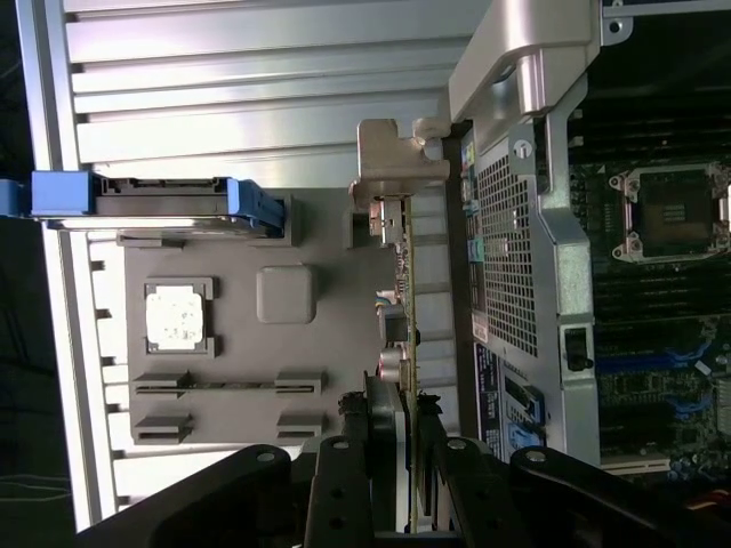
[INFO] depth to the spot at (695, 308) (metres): 0.355
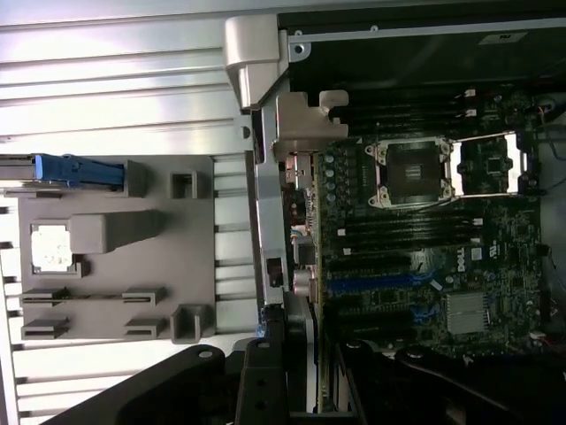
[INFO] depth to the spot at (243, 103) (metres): 0.235
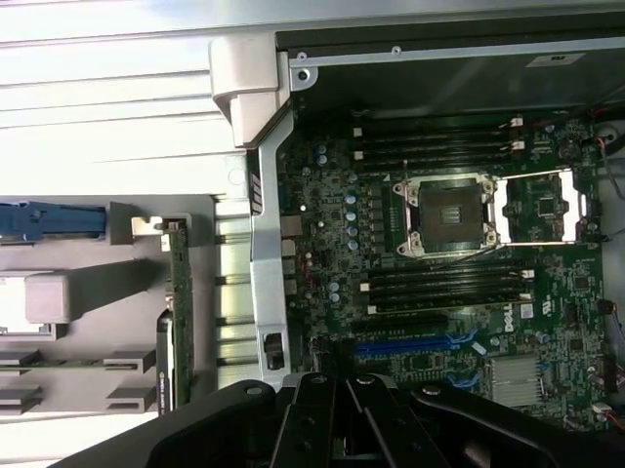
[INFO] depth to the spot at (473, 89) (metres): 0.286
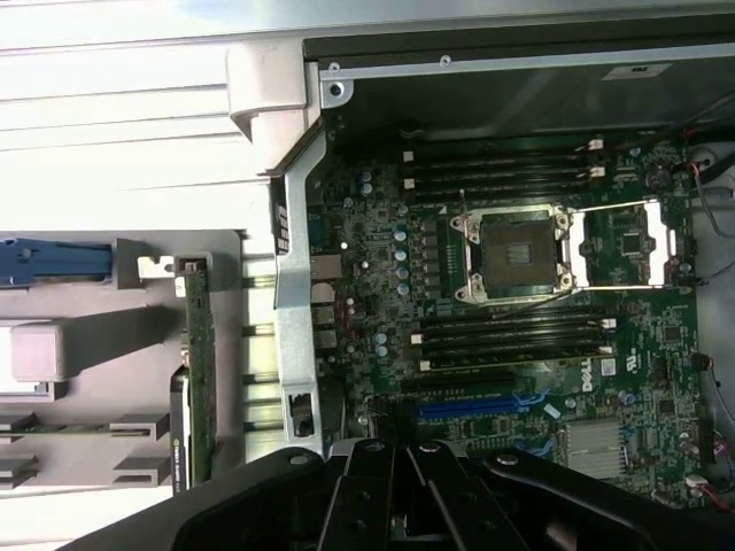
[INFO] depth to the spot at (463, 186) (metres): 0.348
